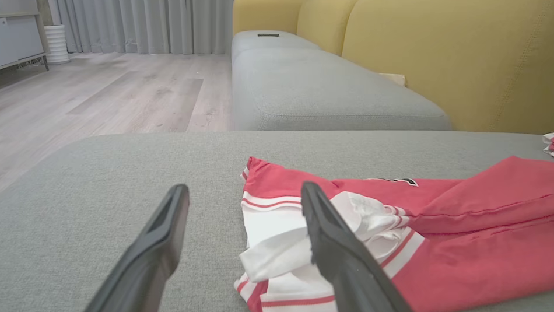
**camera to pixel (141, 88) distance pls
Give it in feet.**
Roughly 6.7 feet.

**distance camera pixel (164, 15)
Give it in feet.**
Roughly 11.1 feet.

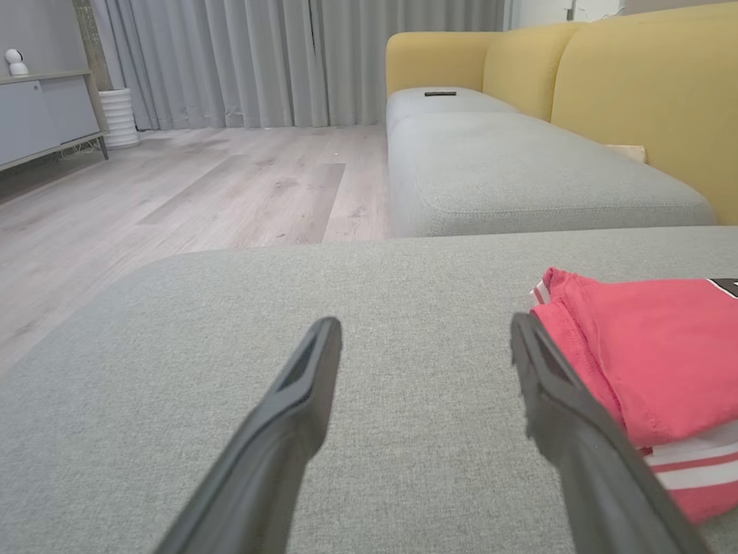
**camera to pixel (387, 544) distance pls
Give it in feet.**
Roughly 0.6 feet.

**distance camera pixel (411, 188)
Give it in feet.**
Roughly 2.9 feet.

